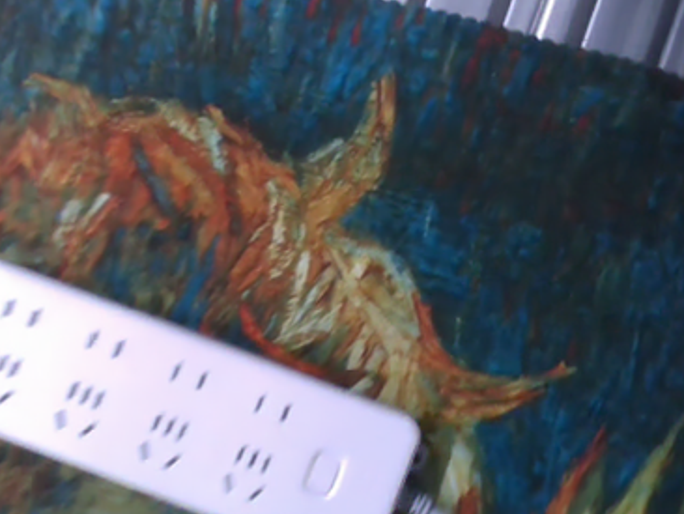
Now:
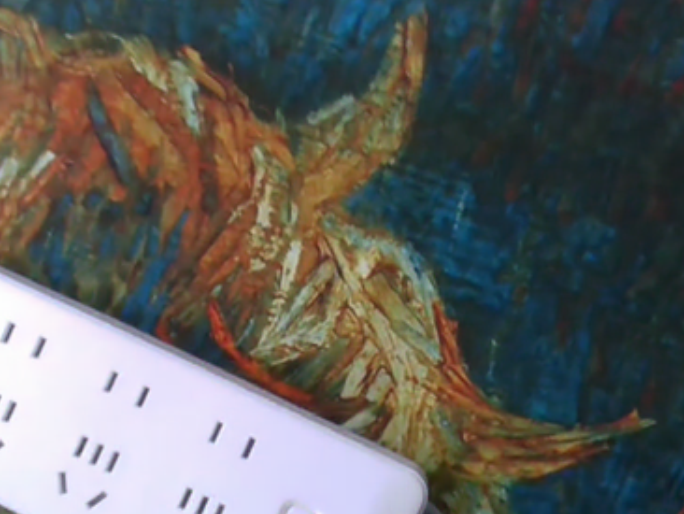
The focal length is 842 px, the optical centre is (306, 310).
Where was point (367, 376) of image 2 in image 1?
[365, 352]
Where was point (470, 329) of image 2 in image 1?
[440, 311]
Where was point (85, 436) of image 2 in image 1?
[159, 414]
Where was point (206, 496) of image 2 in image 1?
[257, 450]
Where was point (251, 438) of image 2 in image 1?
[287, 405]
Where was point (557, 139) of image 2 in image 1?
[496, 165]
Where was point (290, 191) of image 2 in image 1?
[298, 214]
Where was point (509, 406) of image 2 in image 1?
[472, 366]
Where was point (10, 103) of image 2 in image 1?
[70, 156]
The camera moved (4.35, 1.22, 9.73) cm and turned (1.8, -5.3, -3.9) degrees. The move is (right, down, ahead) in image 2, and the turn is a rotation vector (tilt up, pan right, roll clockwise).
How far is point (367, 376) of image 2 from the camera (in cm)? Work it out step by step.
Same point in image 1: (365, 352)
Lens distortion: small
Without the rotation = (365, 352) rotated by (-1.8, 5.3, 3.9) degrees = (440, 386)
Parallax in x = 440 - 367 = 73 px
Pixels from centre = 440 - 306 = 134 px
Depth = (focal length · move right - pixels from centre · move ahead) / parallax = (842 · 4.35 - 134 · 9.73) / 73 = (3662.7 - 1303.82) / 73 = 2358.88 / 73 = 32.3 cm
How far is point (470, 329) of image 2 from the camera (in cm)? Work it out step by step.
Same point in image 1: (440, 311)
Lens distortion: small
Without the rotation = (440, 311) rotated by (-1.8, 5.3, 3.9) degrees = (520, 350)
Parallax in x = 520 - 470 = 50 px
Pixels from centre = 520 - 306 = 214 px
Depth = (focal length · move right - pixels from centre · move ahead) / parallax = (842 · 4.35 - 214 · 9.73) / 50 = (3662.7 - 2082.22) / 50 = 1580.48 / 50 = 31.6 cm
